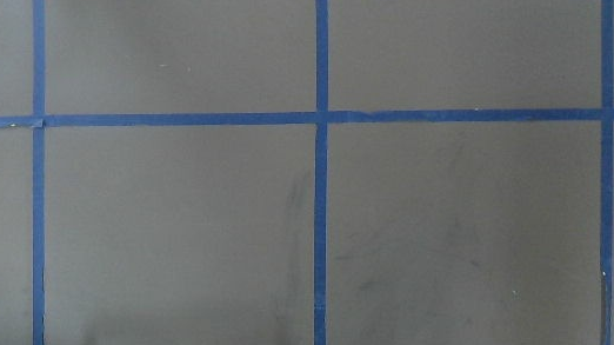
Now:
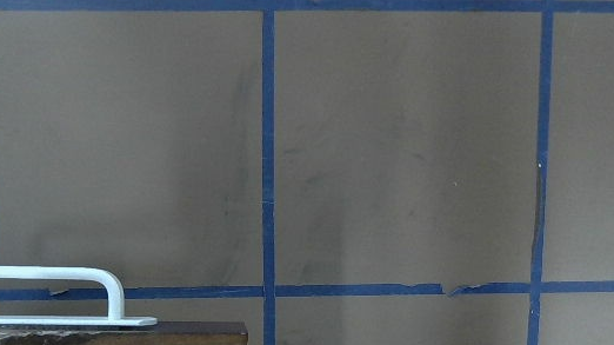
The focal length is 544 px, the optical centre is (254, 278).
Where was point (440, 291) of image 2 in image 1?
out of view
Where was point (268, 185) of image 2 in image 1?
[320, 291]
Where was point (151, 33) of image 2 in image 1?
[207, 145]
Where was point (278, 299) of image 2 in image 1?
out of view
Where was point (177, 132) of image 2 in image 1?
[230, 239]
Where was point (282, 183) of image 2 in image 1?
[334, 289]
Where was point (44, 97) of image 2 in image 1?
[103, 205]
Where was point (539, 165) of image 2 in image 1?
[603, 273]
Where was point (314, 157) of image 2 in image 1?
[367, 263]
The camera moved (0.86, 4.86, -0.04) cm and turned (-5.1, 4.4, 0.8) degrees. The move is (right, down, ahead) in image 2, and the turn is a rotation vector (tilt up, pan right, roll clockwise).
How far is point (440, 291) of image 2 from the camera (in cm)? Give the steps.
In image 1: out of view, so can't triangulate
Depth ≈ 48.3 cm
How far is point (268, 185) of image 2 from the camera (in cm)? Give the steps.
In image 1: (320, 291)
Lens distortion: small
Corrected for the turn = (320, 291) rotated by (5.1, -4.4, -0.8) degrees = (278, 242)
Shift in y = 242 − 185 = 57 px
Pixels from centre = 242 − 278 = -36 px
Depth = (focal length × move down − pixels from centre × move ahead) ÷ shift = (544 × 4.86 − (-36) × (-0.04)) ÷ 57 = (2643.84 − 1.44) ÷ 57 = 2642.4 ÷ 57 = 46.4 cm
